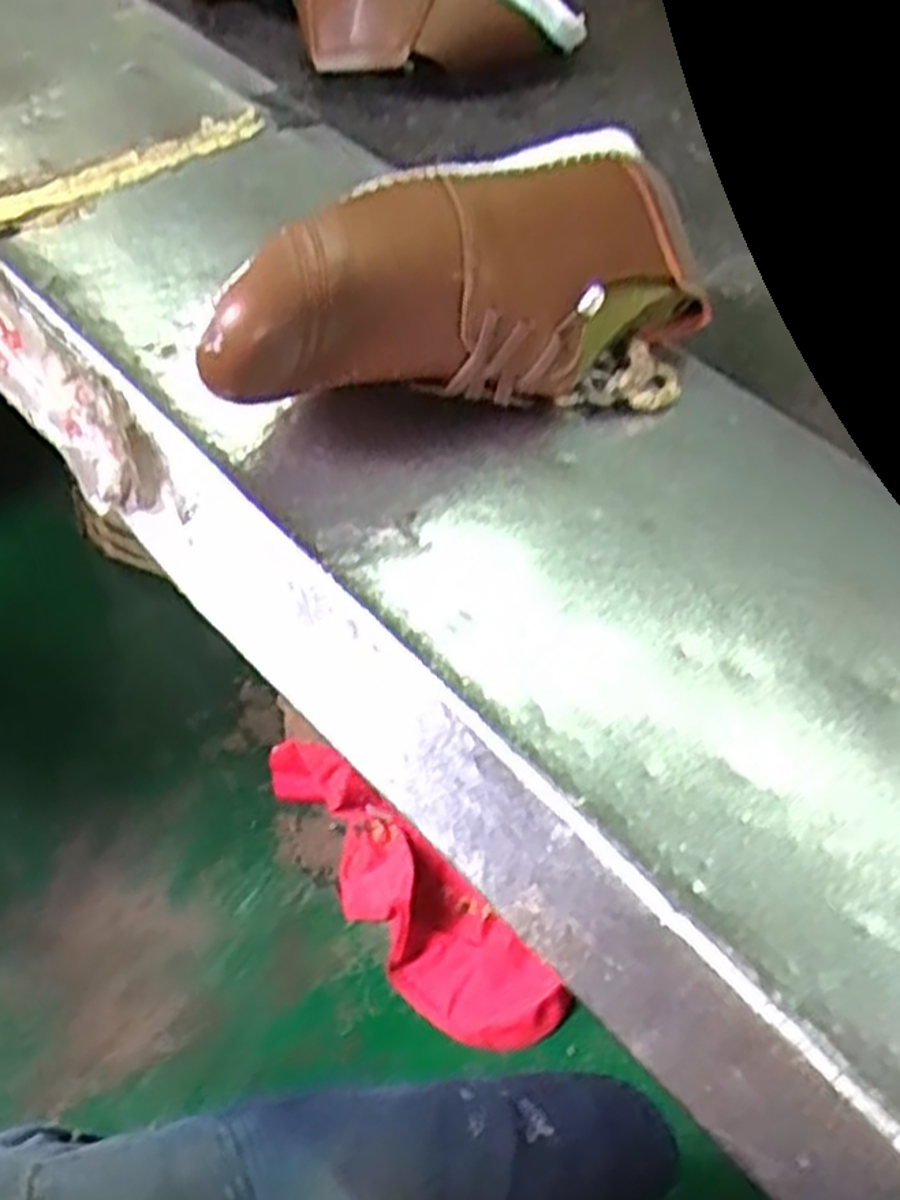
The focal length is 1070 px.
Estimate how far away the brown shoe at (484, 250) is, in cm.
44.0
